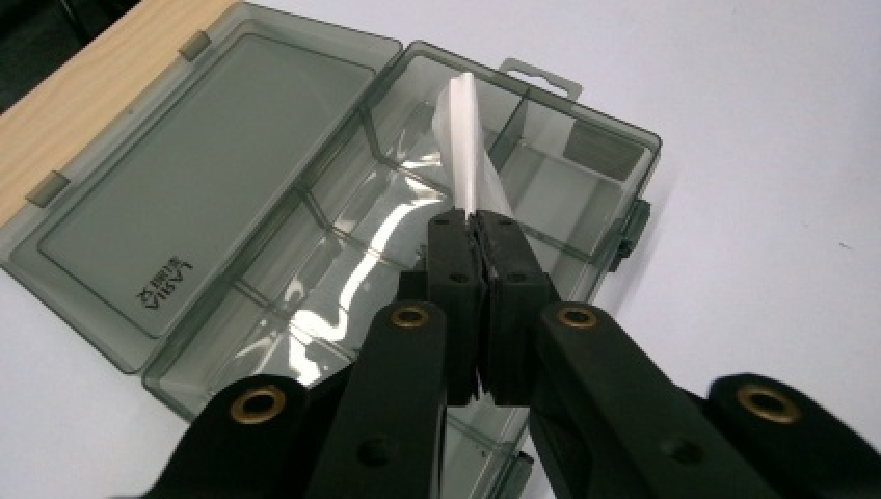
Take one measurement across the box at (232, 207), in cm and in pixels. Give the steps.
True size ≈ 28.0 cm
Endpoints: (12, 275), (572, 102)
Apparent size = √((572 − 12)² + (275 − 102)²) = 586 px
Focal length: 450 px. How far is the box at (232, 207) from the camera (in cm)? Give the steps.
Distance from the camera = focal length × true size ÷ apparent size = 450 × 28.0 ÷ 586 = 21.5 cm
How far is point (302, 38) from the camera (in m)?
0.265
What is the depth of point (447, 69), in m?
0.225
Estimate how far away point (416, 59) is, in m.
0.229
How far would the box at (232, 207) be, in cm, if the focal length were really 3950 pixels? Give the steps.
Distance from the camera = focal length × true size ÷ apparent size = 3950 × 28.0 ÷ 586 = 188.7 cm
